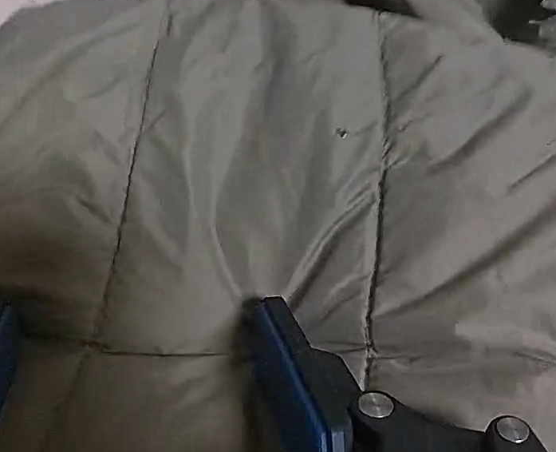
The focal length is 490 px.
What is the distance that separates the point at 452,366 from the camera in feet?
0.370

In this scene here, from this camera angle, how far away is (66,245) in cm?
10.8

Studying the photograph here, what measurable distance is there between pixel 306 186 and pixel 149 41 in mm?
64

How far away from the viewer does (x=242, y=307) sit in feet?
0.373

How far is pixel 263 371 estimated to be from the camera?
0.104 metres

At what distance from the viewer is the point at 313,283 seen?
4.70 inches

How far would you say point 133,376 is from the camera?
102mm

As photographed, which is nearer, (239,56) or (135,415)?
(135,415)

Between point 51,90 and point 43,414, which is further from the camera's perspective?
point 51,90

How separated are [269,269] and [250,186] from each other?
2.2 cm

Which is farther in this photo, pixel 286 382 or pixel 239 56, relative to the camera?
pixel 239 56

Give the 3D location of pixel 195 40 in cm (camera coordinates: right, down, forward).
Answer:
(-2.3, -5.6, 13.9)

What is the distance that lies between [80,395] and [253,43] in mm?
110

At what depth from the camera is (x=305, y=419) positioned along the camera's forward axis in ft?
0.267

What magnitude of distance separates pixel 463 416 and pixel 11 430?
0.343 ft

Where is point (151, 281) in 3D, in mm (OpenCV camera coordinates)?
(-29, 13, 110)

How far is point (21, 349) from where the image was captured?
10.0cm

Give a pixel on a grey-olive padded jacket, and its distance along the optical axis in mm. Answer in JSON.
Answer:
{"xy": [340, 160], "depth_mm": 130}
